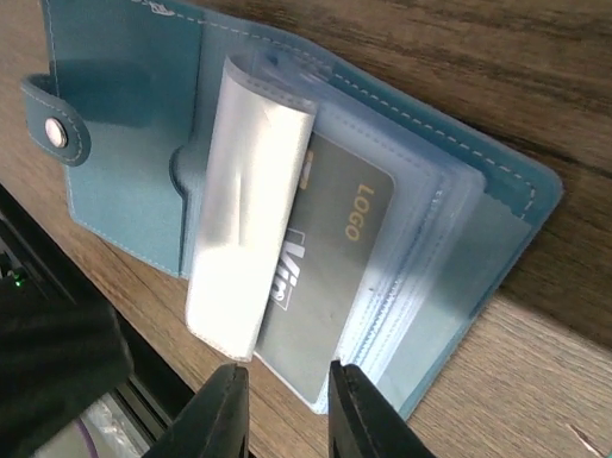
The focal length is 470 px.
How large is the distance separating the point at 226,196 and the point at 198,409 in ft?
0.214

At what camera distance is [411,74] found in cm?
10.5

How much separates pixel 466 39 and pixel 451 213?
3.5 centimetres

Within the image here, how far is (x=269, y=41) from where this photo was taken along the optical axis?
12.2cm

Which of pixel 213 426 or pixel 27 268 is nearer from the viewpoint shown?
pixel 213 426

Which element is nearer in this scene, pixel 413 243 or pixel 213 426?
pixel 213 426

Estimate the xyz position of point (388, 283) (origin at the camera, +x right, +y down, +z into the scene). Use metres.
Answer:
(0.019, 0.013, 0.111)

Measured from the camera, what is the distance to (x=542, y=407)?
11.0 cm

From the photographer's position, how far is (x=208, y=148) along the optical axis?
145 millimetres

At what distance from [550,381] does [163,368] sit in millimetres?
221

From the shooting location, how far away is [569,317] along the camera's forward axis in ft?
0.325

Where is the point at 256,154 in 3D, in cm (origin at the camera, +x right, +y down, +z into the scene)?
(-1.2, -1.8, 11.3)

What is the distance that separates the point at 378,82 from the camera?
108 millimetres

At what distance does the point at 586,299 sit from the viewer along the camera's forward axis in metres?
0.096

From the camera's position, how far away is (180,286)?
214 mm

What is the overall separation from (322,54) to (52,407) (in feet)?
0.342

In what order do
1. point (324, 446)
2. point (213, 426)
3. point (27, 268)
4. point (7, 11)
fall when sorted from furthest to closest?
point (27, 268)
point (7, 11)
point (324, 446)
point (213, 426)

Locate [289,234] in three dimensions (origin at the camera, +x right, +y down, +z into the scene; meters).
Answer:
(-0.004, 0.002, 0.126)

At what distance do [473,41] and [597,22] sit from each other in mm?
21

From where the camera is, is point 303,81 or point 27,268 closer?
point 303,81

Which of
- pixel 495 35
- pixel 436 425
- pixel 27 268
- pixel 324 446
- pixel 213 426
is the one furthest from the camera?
pixel 27 268

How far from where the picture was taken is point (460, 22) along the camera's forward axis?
95 millimetres

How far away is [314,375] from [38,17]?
0.751 ft
